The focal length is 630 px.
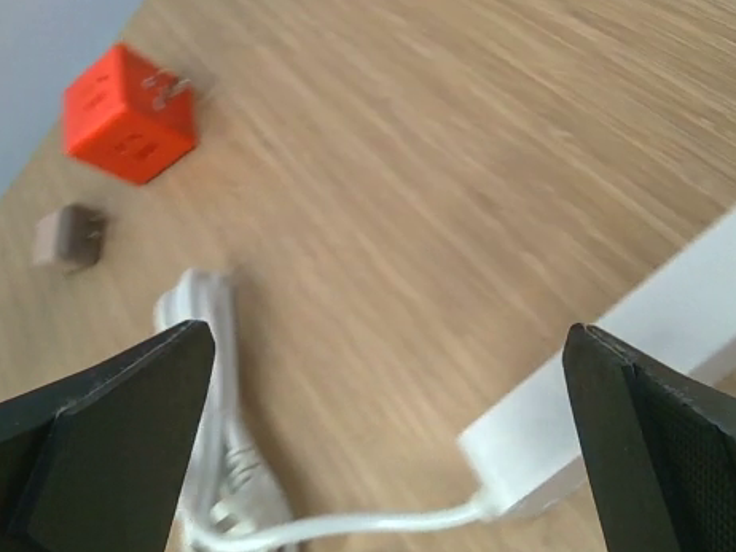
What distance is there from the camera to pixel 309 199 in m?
0.35

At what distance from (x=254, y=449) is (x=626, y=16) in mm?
269

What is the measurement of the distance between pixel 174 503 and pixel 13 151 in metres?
0.57

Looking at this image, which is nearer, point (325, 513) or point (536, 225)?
point (536, 225)

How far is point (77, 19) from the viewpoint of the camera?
54.5 cm

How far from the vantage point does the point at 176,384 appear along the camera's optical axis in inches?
5.21

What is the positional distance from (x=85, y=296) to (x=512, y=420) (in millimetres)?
352

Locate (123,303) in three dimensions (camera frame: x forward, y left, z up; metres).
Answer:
(0.425, 0.163, -0.018)

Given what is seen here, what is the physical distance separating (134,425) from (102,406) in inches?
0.49

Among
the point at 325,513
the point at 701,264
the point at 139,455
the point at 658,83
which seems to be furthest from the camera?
the point at 325,513

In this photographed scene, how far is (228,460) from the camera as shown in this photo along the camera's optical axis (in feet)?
1.01

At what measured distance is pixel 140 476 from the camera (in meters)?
0.12

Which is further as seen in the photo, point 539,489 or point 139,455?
point 539,489

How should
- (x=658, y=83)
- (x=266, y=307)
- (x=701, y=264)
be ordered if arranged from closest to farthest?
(x=701, y=264) < (x=658, y=83) < (x=266, y=307)

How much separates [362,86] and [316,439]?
0.19 metres

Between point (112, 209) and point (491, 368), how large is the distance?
32.0 cm

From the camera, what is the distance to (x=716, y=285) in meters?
0.18

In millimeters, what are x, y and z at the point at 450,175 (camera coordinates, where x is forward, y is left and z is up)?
(302, -40, 49)

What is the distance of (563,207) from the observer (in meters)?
0.27

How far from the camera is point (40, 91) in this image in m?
0.57

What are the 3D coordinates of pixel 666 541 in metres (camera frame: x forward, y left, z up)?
(0.092, -0.045, -0.040)

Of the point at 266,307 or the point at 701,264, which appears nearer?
the point at 701,264

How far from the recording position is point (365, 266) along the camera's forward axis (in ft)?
1.04
